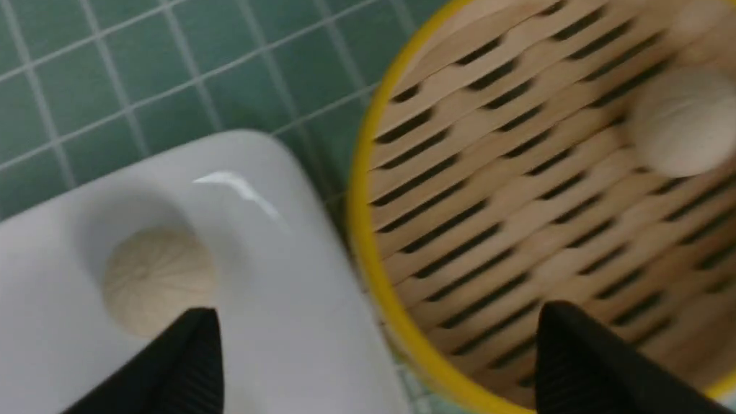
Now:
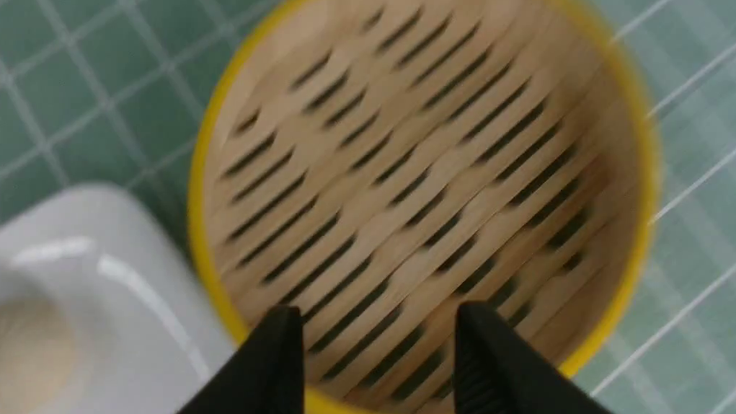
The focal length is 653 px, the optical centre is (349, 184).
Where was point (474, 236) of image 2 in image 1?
[625, 244]
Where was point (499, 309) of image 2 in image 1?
[637, 319]
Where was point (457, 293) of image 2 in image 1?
[598, 297]
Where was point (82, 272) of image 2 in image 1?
[226, 209]
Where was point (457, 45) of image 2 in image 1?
[636, 46]
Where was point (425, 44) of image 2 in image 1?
[603, 40]
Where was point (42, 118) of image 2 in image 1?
[199, 52]
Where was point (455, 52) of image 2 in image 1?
[633, 53]
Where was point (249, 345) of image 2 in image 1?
on the gripper
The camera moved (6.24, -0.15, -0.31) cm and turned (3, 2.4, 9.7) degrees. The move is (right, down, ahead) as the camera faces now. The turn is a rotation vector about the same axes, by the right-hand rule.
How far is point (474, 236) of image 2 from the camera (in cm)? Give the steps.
Match in image 1: (625, 244)
Lens distortion: small
Without the rotation = (625, 244) rotated by (-3, -2.4, -9.7) degrees = (603, 233)
Disparity in x = 603 - 474 = 129 px
Pixels from centre = 603 - 349 = 254 px
Depth = (focal length * move right - pixels from centre * move ahead) / disparity = (653 * 6.24 - 254 * (-0.31)) / 129 = (4074.72 - (-78.74)) / 129 = 4153.46 / 129 = 32.2 cm
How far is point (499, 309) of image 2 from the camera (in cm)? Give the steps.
Match in image 1: (637, 319)
Lens distortion: small
Without the rotation = (637, 319) rotated by (-3, -2.4, -9.7) degrees = (629, 304)
Disparity in x = 629 - 499 = 130 px
Pixels from centre = 629 - 349 = 280 px
Depth = (focal length * move right - pixels from centre * move ahead) / disparity = (653 * 6.24 - 280 * (-0.31)) / 130 = (4074.72 - (-86.8)) / 130 = 4161.52 / 130 = 32.0 cm
